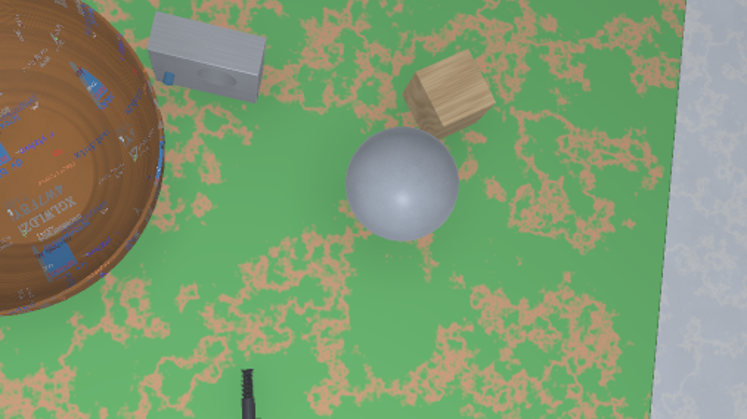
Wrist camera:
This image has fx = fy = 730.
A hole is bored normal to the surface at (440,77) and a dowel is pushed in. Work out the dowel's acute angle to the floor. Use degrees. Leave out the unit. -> 90
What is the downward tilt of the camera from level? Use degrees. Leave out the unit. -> 74
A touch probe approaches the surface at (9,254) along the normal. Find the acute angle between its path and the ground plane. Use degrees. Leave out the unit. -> 59
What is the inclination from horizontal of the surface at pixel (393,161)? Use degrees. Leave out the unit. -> 23
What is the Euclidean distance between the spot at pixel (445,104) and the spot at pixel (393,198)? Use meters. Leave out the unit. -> 0.078
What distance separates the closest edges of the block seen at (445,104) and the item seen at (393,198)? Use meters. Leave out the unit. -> 0.010
